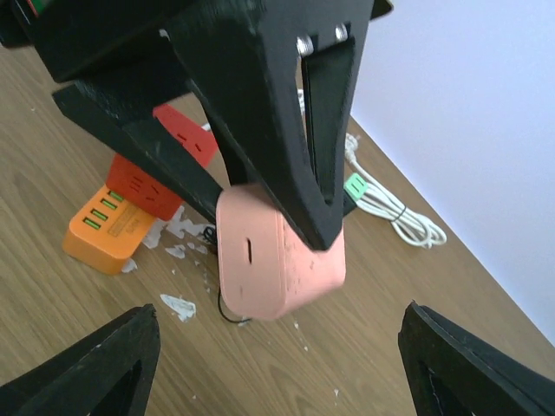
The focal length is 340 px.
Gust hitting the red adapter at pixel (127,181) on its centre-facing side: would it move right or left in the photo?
left
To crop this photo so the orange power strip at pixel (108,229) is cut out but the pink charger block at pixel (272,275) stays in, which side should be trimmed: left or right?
left
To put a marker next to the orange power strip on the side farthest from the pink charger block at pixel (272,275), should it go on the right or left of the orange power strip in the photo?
left
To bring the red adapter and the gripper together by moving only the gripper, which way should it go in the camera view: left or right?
left
